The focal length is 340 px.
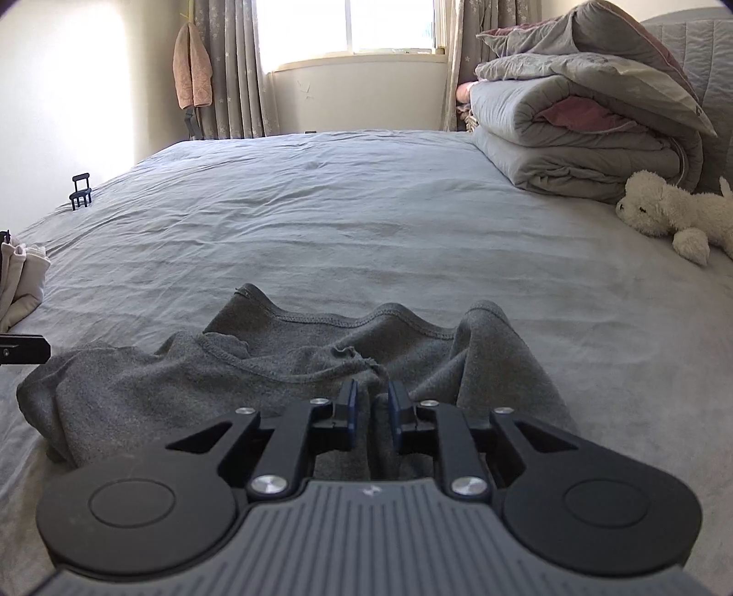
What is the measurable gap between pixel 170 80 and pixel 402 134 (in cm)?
207.4

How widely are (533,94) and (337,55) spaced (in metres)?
2.156

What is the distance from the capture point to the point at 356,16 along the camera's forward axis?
1.867 meters

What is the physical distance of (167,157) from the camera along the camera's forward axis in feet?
4.169

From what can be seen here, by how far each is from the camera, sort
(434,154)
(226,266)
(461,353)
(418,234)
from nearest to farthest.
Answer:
(461,353) < (226,266) < (418,234) < (434,154)

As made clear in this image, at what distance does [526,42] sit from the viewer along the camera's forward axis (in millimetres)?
659

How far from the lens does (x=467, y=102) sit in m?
1.766

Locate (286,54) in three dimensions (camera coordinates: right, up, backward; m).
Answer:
(-0.636, 1.913, -2.040)

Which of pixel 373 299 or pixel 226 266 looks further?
pixel 226 266

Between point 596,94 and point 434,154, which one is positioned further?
point 434,154

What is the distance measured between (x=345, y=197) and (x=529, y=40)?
2.363 ft

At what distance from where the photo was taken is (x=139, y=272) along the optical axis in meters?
0.376

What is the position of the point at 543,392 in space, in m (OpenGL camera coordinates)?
(0.107, -0.054, -0.185)

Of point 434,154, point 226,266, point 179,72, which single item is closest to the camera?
point 226,266

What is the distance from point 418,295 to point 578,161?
51.8 cm

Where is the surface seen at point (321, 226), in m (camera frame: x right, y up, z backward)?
(-0.066, 0.107, -0.458)

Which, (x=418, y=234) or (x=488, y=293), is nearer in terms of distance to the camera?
(x=488, y=293)

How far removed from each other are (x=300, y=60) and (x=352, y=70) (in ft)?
1.318

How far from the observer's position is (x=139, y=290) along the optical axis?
335mm

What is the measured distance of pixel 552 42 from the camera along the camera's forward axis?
0.549 metres

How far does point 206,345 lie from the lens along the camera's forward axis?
19.6cm

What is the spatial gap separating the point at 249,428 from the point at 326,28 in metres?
2.805

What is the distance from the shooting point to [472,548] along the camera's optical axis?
4.0 centimetres
